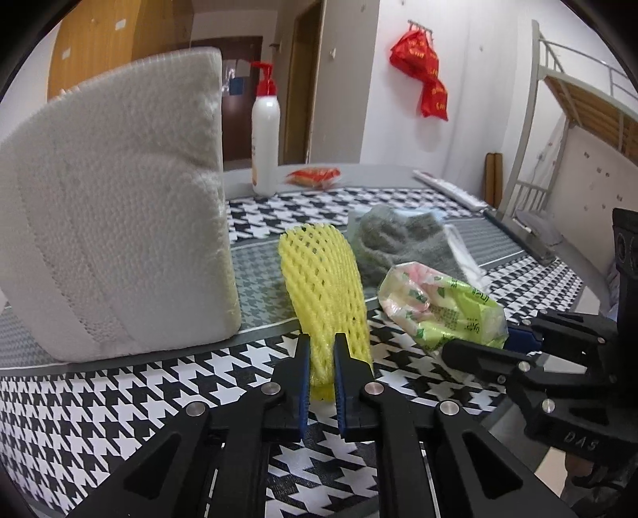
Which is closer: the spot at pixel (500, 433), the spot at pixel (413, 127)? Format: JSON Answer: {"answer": "spot at pixel (500, 433)"}
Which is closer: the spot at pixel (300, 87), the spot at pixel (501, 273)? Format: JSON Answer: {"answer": "spot at pixel (501, 273)"}
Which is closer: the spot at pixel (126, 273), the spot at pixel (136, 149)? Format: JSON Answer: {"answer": "spot at pixel (136, 149)"}
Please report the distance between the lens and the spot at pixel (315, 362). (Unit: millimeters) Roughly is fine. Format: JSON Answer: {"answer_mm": 110}
